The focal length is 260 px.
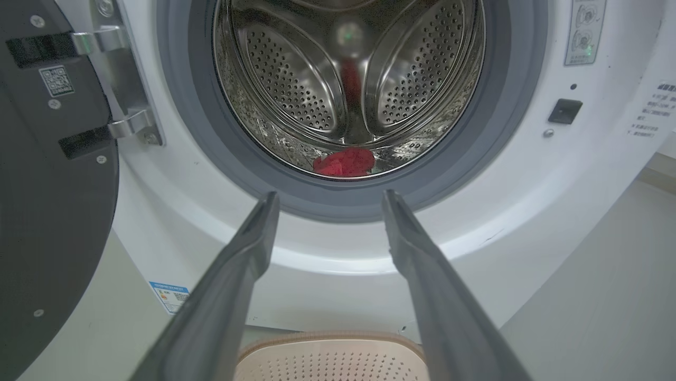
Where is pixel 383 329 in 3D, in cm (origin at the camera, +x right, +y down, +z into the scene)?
(8.3, 25.8, 45.8)

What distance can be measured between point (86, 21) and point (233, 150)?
6.60 inches

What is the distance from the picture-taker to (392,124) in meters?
0.659

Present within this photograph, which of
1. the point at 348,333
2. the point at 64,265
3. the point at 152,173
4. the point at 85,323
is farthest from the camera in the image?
the point at 85,323

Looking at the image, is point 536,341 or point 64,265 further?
point 536,341

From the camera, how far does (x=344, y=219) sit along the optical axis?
336 mm

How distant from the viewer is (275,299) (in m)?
0.426

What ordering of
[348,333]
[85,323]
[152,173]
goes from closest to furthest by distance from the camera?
1. [152,173]
2. [348,333]
3. [85,323]

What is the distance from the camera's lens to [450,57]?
563 mm

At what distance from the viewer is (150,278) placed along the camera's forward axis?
42.7cm

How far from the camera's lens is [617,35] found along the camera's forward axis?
192 millimetres

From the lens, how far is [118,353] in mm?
465

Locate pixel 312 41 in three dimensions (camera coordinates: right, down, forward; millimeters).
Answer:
(-50, -307, 560)

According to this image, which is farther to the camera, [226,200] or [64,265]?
[226,200]

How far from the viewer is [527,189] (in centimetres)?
28.1

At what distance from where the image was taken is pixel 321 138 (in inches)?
27.38

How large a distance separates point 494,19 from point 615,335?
740 millimetres

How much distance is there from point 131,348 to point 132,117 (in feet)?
1.562

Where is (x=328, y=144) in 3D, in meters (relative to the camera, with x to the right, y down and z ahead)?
(-0.021, -0.102, 0.695)

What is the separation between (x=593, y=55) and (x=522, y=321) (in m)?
0.579

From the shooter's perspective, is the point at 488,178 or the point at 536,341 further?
the point at 536,341

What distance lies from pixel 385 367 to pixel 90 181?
1.501 ft

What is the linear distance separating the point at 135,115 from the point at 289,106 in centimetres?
43.4
